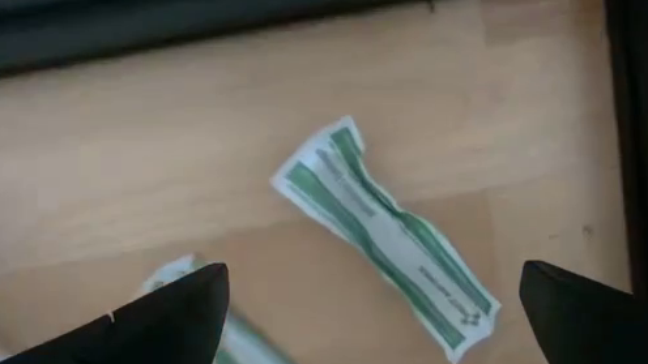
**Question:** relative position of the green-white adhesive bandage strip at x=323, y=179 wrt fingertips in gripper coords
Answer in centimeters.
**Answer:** left by 1.4 centimeters, up by 1.4 centimeters, forward by 4.1 centimeters

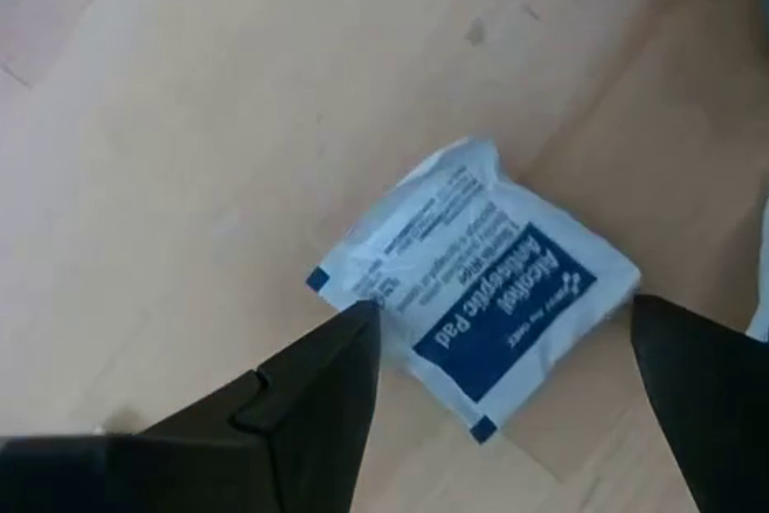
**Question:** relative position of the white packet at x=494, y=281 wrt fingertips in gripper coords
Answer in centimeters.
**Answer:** left by 0.2 centimeters, up by 0.8 centimeters, back by 0.1 centimeters

